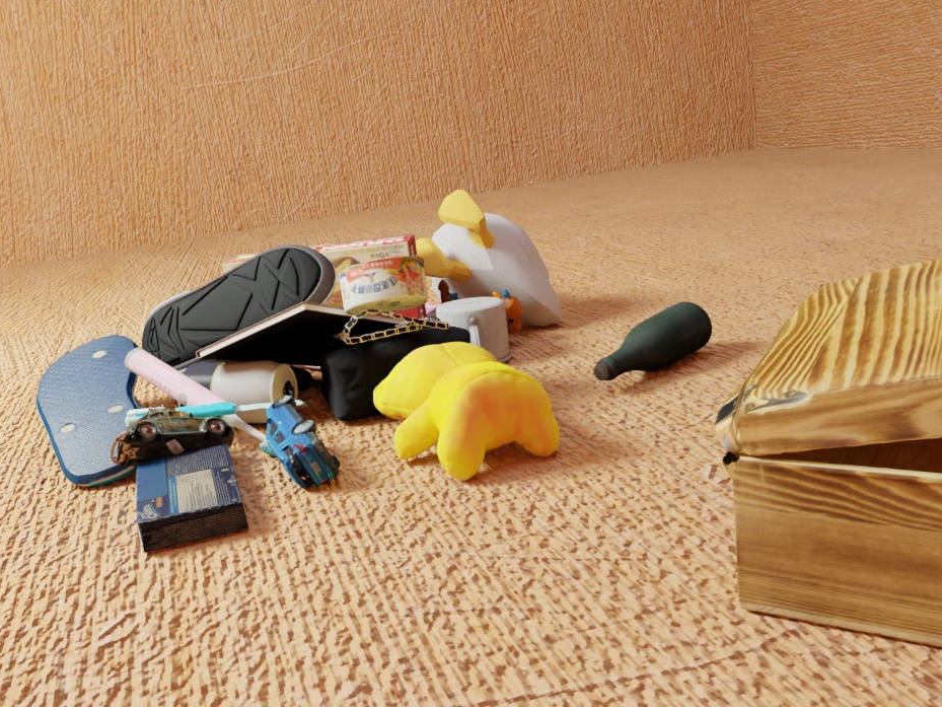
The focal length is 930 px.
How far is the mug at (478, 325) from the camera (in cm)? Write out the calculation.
Opposite edges: (440, 303), (511, 357)
Real size across the view ~ 10.2 cm
Apparent size = sqrt((511 - 440)**2 + (357 - 303)**2) = 89 px
Distance from the camera = focal length * real size / apparent size = 930 * 10.2 / 89 = 106.6 cm
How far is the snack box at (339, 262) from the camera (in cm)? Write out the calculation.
Opposite edges: (220, 272), (416, 249)
Real size across the view ~ 24.3 cm
Apparent size = sqrt((416 - 220)**2 + (272 - 249)**2) = 197 px
Distance from the camera = focal length * real size / apparent size = 930 * 24.3 / 197 = 114.7 cm
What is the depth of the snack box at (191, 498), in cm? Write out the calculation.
Opposite edges: (136, 513), (239, 490)
Real size across the view ~ 8.7 cm
Apparent size = sqrt((239 - 136)**2 + (513 - 490)**2) = 106 px
Distance from the camera = focal length * real size / apparent size = 930 * 8.7 / 106 = 76.3 cm
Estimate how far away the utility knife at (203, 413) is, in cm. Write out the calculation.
Opposite edges: (124, 418), (304, 403)
Real size across the view ~ 17.0 cm
Apparent size = sqrt((304 - 124)**2 + (418 - 403)**2) = 181 px
Distance from the camera = focal length * real size / apparent size = 930 * 17.0 / 181 = 87.3 cm
